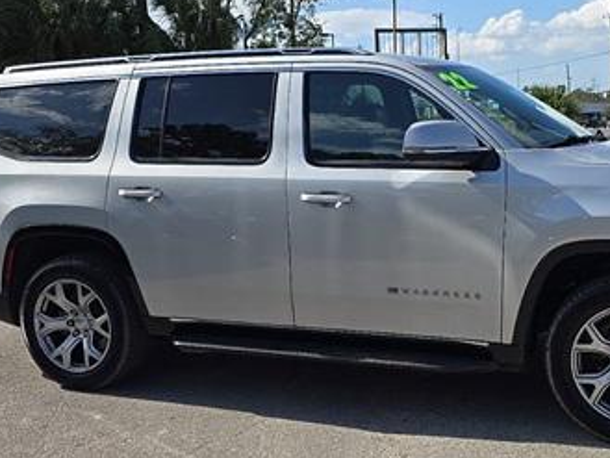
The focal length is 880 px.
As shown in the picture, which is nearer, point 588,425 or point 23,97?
point 588,425

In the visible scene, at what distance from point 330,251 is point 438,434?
1084mm

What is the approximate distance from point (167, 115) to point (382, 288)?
1.68m

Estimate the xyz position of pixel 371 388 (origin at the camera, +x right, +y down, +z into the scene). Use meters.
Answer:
(0.39, 0.94, 5.14)

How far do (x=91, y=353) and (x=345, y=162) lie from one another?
2028 millimetres

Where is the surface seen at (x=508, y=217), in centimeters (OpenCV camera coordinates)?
(98, -5, 412)

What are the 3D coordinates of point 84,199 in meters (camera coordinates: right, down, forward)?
(-1.26, -0.17, 5.27)

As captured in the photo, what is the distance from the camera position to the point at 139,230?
5113 mm

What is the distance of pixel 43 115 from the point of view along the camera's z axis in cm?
561

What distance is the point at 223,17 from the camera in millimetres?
26377

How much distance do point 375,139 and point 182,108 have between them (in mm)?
1226

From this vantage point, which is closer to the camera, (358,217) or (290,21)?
(358,217)

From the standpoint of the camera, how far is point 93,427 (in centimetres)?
483

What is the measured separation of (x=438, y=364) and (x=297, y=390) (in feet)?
3.81

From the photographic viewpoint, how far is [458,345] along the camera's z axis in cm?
438

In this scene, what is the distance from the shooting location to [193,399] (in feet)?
17.0

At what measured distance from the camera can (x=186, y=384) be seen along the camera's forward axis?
5472 mm

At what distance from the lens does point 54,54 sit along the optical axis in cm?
2349

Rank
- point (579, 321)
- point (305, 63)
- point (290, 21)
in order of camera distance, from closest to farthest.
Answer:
1. point (579, 321)
2. point (305, 63)
3. point (290, 21)

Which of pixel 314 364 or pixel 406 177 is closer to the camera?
pixel 406 177

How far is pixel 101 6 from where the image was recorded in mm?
23835

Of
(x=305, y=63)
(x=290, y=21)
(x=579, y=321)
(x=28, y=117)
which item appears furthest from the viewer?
(x=290, y=21)

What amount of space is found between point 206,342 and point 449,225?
1628mm
